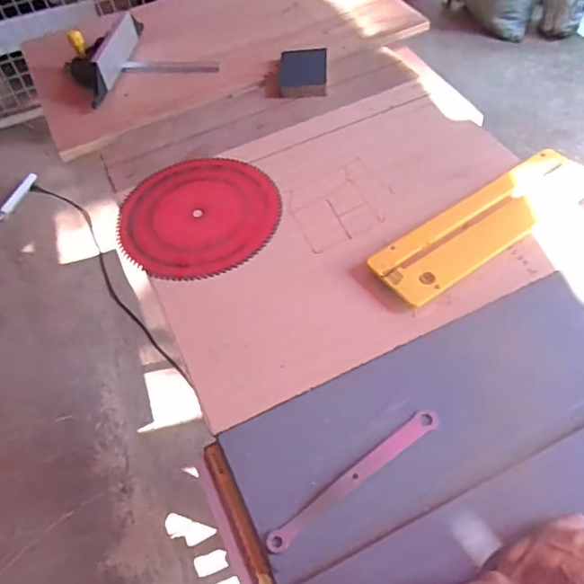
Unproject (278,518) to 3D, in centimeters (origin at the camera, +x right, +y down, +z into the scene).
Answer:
(-1.4, 22.4, 54.5)

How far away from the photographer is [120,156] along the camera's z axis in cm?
91.3

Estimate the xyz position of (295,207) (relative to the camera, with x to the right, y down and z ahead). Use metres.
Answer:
(0.005, -0.122, 0.802)

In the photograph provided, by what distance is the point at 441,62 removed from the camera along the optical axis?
2.44 m

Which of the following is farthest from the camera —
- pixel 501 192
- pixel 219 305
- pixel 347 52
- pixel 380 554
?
pixel 347 52

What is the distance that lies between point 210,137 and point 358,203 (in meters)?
0.30

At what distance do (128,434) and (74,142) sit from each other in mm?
877

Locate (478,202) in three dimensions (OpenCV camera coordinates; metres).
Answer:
(0.260, -0.125, 0.769)

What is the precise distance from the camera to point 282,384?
635 millimetres

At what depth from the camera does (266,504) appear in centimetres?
55.4

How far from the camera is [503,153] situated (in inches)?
32.28

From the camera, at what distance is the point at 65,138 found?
955 mm

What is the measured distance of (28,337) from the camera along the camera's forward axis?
1704 mm

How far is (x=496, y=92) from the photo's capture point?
2.28m

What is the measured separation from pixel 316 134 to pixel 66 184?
1.58m

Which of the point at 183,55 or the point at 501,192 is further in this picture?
the point at 183,55

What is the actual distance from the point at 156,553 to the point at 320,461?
3.121 feet

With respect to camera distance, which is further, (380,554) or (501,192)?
(501,192)

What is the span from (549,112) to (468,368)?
6.688 ft

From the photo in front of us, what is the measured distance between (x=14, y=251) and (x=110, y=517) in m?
1.07

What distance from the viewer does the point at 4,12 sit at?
2014mm

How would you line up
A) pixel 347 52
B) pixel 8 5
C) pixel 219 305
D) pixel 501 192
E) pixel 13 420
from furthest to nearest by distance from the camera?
pixel 8 5 → pixel 13 420 → pixel 347 52 → pixel 501 192 → pixel 219 305
